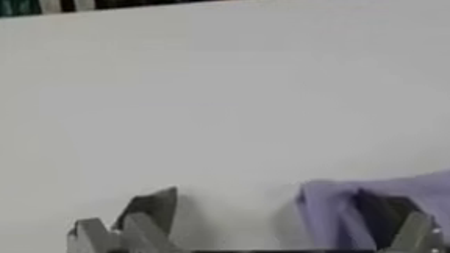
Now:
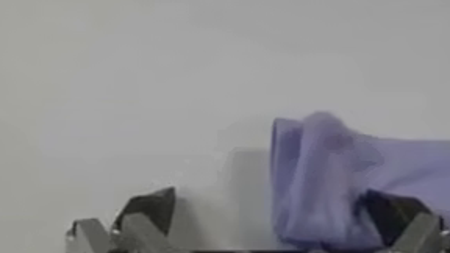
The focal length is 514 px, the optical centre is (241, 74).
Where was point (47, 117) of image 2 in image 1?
out of view
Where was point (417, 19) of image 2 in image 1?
[434, 127]
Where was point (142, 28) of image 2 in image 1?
out of view
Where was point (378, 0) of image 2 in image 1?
[369, 104]
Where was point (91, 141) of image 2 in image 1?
out of view
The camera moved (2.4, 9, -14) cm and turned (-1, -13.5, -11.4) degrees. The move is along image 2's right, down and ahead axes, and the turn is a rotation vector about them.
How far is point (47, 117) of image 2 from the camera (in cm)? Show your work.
In image 1: out of view, so can't triangulate
Depth ≈ 28.0 cm
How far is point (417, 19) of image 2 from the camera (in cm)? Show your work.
In image 1: (434, 127)
Lens distortion: small
With the camera's turn undone = (434, 127) rotated by (1, 13.5, 11.4) degrees = (571, 179)
Parallax in y = 179 - 19 = 160 px
Pixels from centre = 179 - 74 = 105 px
Depth = (focal length × move down - pixels from centre × move ahead) / parallax = (514 × 9 - 105 × (-14)) / 160 = (4626 - (-1470)) / 160 = 6096 / 160 = 38.1 cm
